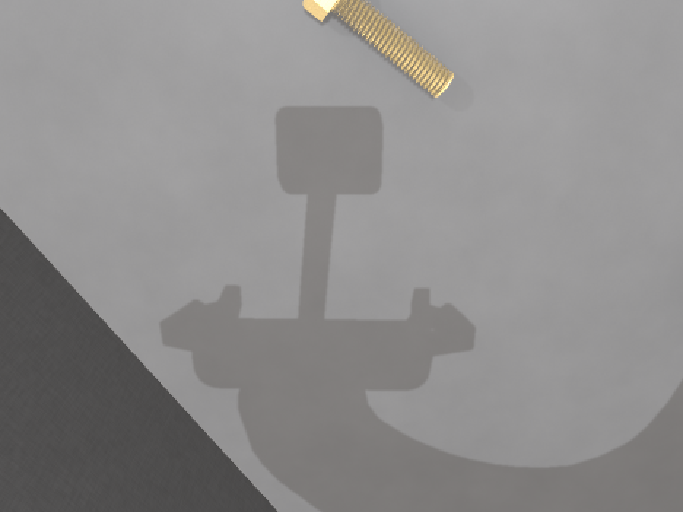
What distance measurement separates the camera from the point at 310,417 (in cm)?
46.4

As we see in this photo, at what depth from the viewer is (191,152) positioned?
15.04 inches

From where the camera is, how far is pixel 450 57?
0.35 meters

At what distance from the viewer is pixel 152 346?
0.44 metres

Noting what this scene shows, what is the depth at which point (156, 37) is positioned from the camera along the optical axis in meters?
0.35

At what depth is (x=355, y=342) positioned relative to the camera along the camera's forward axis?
0.43m

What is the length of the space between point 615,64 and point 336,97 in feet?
0.49

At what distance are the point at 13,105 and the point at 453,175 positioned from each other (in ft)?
0.81

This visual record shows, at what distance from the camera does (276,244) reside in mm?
405

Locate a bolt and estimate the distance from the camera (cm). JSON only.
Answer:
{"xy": [374, 26], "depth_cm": 33.0}

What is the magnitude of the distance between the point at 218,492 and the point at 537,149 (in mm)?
716

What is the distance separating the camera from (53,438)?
701mm

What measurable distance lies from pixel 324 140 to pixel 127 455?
565 millimetres

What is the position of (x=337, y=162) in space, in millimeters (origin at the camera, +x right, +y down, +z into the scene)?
(-2, -53, 381)

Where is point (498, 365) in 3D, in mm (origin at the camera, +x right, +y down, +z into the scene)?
(107, 74, 438)
